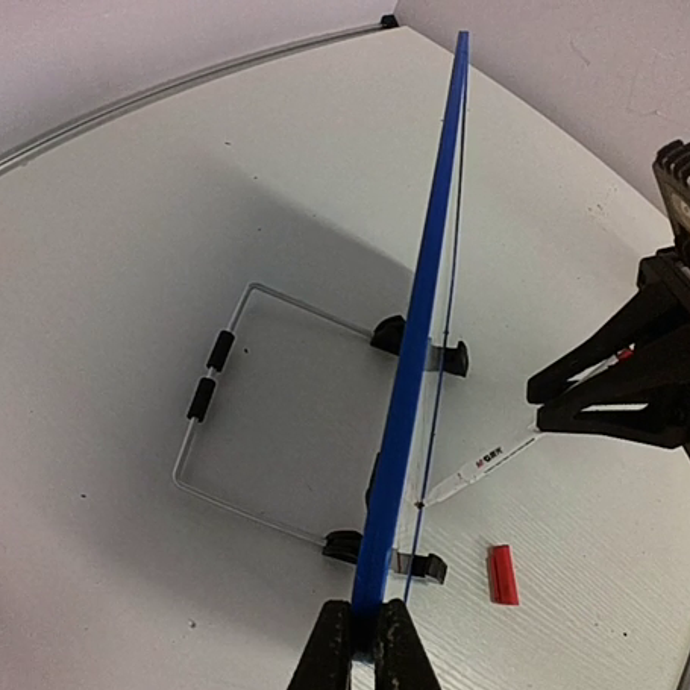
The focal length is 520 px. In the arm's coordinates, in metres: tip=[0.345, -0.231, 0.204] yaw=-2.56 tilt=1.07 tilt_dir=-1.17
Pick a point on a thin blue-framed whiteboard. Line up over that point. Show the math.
Thin blue-framed whiteboard: pixel (414, 402)
Spot straight below the gripper: (259, 642)
Gap right in the picture: about 0.005 m
Gap up in the picture: about 0.042 m
Picture right, in the arm's axes = (cos(yaw), sin(yaw)) = (cos(-2.56), sin(-2.56)) = (-0.836, -0.549)
Picture up, in the arm's axes = (-sin(yaw), cos(yaw)) = (0.549, -0.836)
Move = gap right * picture right + gap up * picture up = 0.005 * (-0.836, -0.549) + 0.042 * (0.549, -0.836) = (0.019, -0.038) m
Target = tip + move = (0.345, -0.231) + (0.019, -0.038) = (0.364, -0.269) m
Distance to move = sqrt(0.019^2 + (-0.038)^2) = 0.042 m
Lined up before moving (within 0.02 m)? 0.042 >= 0.02, so no
